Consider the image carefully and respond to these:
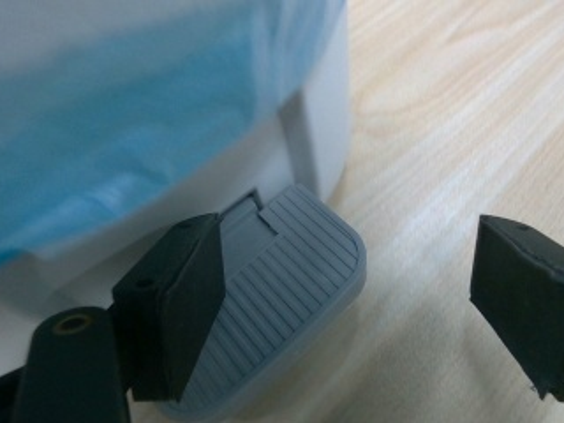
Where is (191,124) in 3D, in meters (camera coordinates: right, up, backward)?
(-0.015, 0.014, -0.064)

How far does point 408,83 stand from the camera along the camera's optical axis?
0.586ft

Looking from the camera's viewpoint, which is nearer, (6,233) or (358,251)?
(6,233)

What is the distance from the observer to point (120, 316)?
0.068 metres

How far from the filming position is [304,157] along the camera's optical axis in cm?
11.7

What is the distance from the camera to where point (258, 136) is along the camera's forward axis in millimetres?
102

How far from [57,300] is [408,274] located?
9.8 centimetres

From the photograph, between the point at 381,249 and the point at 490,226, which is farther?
the point at 381,249

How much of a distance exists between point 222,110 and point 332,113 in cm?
5.4

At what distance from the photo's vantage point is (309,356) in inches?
4.55

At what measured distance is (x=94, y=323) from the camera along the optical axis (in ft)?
0.212

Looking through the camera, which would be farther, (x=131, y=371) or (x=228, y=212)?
(x=228, y=212)

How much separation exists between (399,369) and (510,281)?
0.159 feet

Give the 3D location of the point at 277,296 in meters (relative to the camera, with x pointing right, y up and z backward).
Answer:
(-0.001, -0.020, -0.091)

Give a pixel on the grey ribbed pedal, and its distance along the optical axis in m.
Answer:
[296, 265], 0.094 m

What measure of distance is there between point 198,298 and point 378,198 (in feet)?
0.287

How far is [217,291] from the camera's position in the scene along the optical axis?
0.294 ft

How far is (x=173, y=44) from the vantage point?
5.5cm
